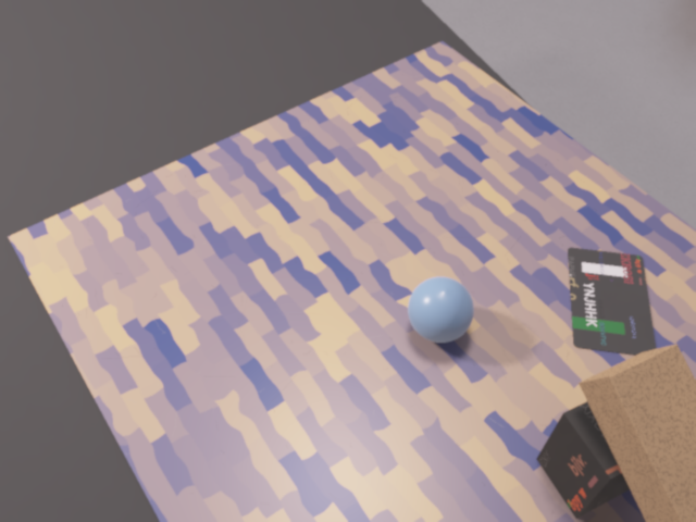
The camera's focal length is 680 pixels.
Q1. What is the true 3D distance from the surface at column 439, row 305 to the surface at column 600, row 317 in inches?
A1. About 4.9 inches

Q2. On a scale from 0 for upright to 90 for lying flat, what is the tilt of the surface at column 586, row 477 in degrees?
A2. About 0 deg

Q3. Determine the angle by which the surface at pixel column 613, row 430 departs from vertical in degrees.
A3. About 0 deg

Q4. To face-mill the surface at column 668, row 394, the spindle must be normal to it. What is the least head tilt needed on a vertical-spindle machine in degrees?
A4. About 24 deg

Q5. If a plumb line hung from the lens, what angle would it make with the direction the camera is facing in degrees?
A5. About 38 deg

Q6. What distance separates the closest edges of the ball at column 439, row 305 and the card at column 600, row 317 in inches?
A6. About 2.8 inches

